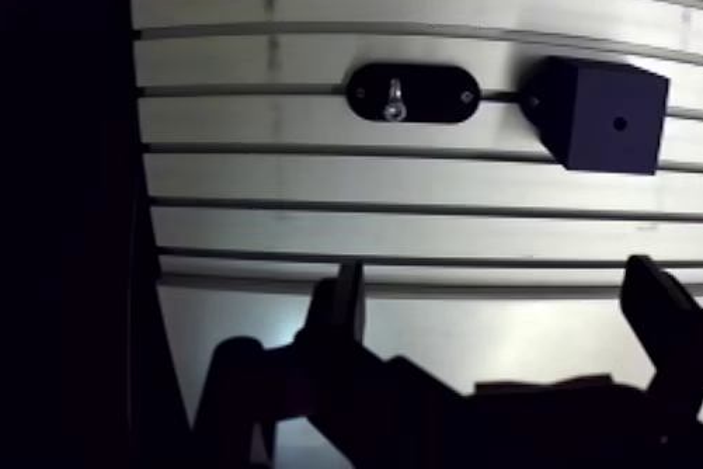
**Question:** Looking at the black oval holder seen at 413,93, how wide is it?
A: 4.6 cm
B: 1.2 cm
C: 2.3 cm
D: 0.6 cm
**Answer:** A

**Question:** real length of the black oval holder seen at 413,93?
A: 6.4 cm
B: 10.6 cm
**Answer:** B

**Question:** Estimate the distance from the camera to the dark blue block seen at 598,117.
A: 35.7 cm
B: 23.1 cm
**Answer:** A

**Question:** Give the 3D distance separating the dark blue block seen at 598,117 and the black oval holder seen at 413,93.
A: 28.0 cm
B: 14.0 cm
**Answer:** B

